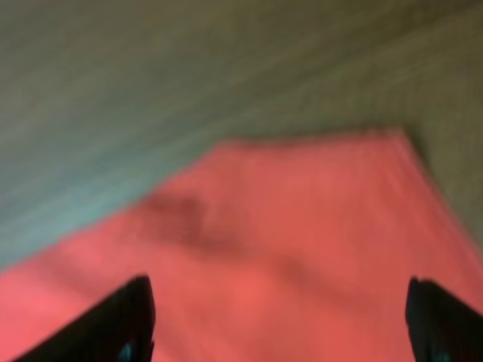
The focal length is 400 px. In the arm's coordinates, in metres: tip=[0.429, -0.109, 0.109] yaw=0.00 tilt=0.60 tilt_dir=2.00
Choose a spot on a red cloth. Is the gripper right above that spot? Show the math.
Red cloth: pixel (281, 241)
Going straight down, the gripper lands at: (352, 243)
Offset right in the picture ≈ -0.038 m
Offset up in the picture ≈ 0.000 m
Picture right, in the arm's axes = (cos(yaw), sin(yaw)) = (cos(0.00), sin(0.00)) = (1.000, 0.000)
Picture up, in the arm's axes = (-sin(yaw), cos(yaw)) = (0.000, 1.000)
Move = offset right × picture right + offset up × picture up = -0.038 × (1.000, 0.000) + 0.000 × (0.000, 1.000) = (-0.038, 0.000) m
Goal = tip + move = (0.429, -0.109) + (-0.038, 0.000) = (0.391, -0.109) m
Distance to move = √((-0.038)² + 0.000²) = 0.038 m
Lined up (within 0.02 m)? 0.038 ≥ 0.02, so no
